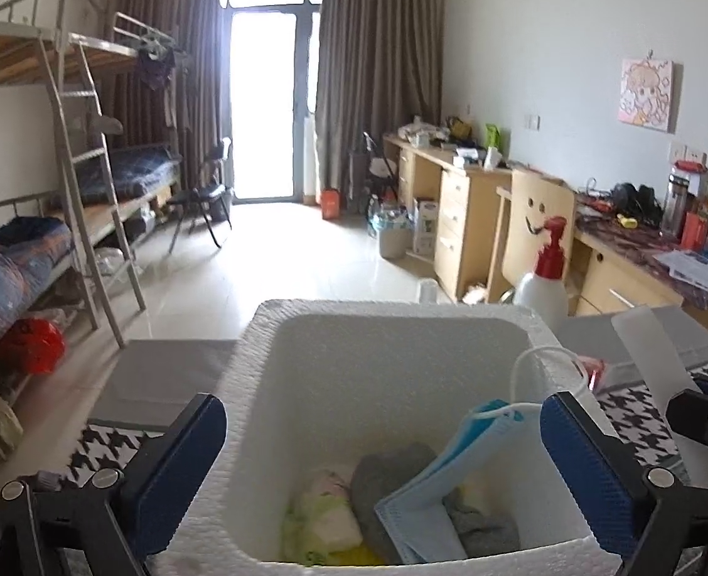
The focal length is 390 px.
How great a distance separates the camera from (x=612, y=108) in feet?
4.35

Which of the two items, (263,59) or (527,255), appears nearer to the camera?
(527,255)

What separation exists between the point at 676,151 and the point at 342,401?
156.8 cm

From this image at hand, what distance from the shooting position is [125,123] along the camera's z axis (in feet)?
10.03

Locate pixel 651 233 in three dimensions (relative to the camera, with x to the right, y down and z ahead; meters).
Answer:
(0.959, -0.175, 0.975)

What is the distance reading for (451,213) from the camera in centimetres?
199.0

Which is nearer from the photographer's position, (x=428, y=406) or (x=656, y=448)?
(x=428, y=406)

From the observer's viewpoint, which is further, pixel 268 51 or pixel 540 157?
pixel 268 51

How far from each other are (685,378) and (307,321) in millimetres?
198

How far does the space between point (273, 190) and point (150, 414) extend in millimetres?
3665

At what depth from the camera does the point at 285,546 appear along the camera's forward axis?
0.605 ft

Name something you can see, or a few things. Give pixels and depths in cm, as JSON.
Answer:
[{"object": "grey cloth", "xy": [386, 481], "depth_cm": 22.1}, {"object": "foam box", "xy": [380, 575], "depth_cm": 8.9}, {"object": "blue face mask", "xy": [430, 500], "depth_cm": 20.4}]

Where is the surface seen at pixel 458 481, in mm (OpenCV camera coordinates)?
(58, 111, 196)

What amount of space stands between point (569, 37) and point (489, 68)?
96.7 centimetres

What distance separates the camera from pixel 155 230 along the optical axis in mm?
3055

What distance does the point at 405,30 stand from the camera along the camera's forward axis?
3105 mm

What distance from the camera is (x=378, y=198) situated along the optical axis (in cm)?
303.3

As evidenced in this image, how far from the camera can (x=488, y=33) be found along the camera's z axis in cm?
231.4
